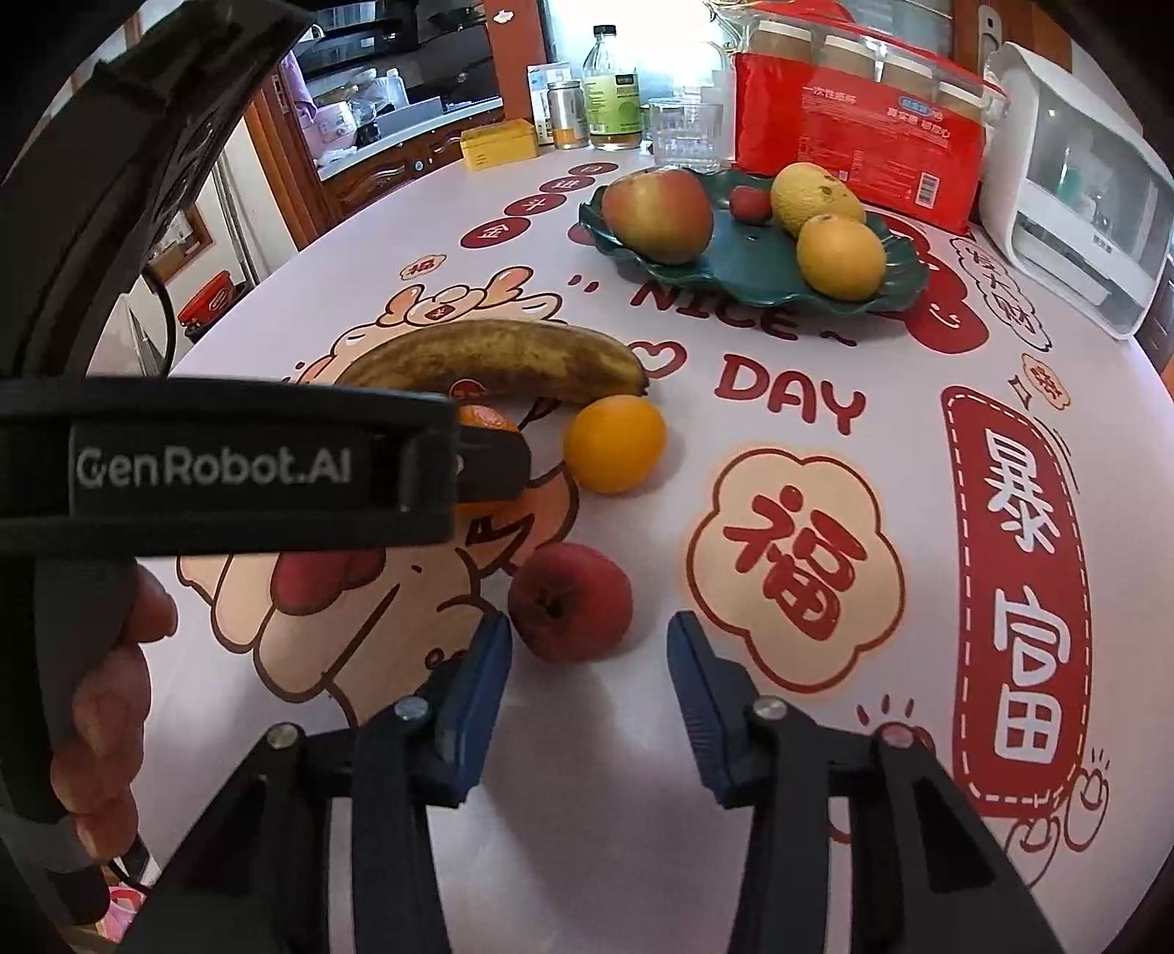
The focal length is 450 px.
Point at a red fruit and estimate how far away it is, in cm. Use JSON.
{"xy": [569, 594], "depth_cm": 11.1}
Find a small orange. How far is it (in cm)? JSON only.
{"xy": [613, 442], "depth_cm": 14.1}
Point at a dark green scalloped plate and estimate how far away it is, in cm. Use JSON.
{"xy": [748, 263], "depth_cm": 23.6}
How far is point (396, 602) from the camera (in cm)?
14.5
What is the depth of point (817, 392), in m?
0.180
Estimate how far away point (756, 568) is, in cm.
13.9
